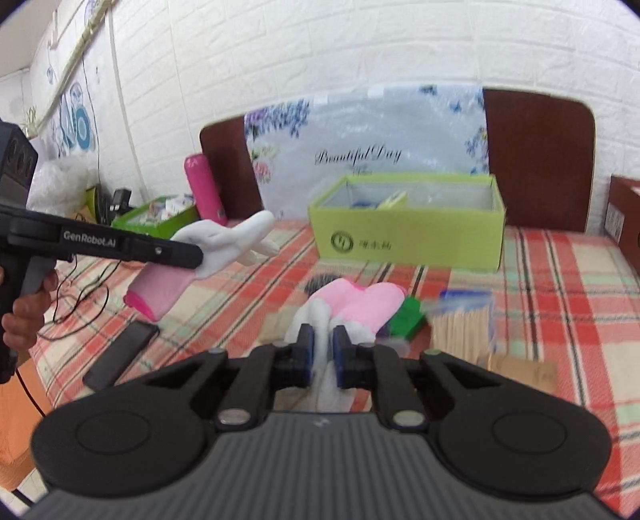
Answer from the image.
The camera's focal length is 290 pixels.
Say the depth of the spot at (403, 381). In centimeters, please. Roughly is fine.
Approximately 7cm
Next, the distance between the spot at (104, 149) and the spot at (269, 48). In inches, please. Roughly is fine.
Approximately 35in
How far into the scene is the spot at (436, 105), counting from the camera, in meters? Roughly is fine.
Approximately 0.42m
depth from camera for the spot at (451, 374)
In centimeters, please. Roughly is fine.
Approximately 7cm
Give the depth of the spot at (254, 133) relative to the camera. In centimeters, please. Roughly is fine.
Approximately 60cm
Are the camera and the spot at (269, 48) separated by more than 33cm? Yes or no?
Yes
